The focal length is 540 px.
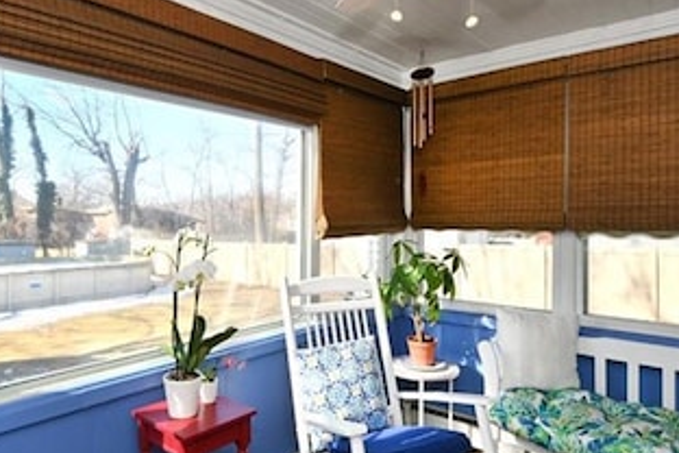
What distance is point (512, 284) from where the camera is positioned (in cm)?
339

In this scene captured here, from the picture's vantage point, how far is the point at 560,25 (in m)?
3.02

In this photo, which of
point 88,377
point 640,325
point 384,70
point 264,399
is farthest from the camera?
point 384,70

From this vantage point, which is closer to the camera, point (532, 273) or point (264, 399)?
point (264, 399)

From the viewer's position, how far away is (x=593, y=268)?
3.18 meters

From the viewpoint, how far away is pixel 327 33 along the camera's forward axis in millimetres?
2958

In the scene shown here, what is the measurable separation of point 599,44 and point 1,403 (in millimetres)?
3153

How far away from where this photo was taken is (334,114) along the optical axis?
3010 millimetres

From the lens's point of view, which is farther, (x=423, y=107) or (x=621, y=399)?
(x=423, y=107)

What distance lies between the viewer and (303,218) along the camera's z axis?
2.98 meters

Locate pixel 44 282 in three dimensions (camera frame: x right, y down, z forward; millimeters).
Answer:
(-1026, 193, 1745)

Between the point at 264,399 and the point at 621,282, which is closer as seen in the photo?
the point at 264,399

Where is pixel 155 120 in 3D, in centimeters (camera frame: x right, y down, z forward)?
(-77, -43, 218)

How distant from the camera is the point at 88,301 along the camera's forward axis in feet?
6.19

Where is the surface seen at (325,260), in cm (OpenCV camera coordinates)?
(-11, 20, 314)

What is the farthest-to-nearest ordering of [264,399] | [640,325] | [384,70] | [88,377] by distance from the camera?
[384,70] → [640,325] → [264,399] → [88,377]

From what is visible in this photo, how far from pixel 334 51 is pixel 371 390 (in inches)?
71.4

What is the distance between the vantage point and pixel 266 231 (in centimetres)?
277

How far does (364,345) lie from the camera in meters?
2.50

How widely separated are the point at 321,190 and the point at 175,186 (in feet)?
2.84

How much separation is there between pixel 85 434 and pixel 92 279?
55 cm

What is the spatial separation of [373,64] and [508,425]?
2.15 meters

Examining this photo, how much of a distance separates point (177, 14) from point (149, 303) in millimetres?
1139
